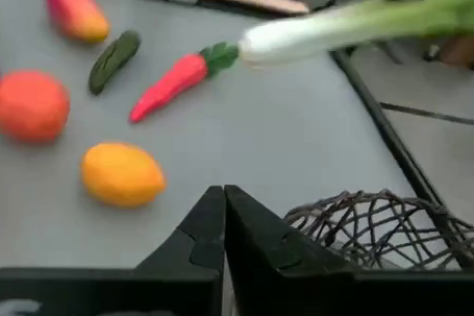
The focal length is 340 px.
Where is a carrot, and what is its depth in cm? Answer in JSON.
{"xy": [200, 66], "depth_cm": 46.1}
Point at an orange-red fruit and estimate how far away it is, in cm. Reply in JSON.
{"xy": [28, 96], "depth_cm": 31.0}
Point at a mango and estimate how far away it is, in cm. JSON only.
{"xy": [77, 17], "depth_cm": 45.8}
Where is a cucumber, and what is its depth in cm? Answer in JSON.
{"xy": [121, 50], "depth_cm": 45.5}
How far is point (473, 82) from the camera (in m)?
2.84
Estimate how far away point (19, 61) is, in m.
0.43
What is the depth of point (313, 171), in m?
0.42
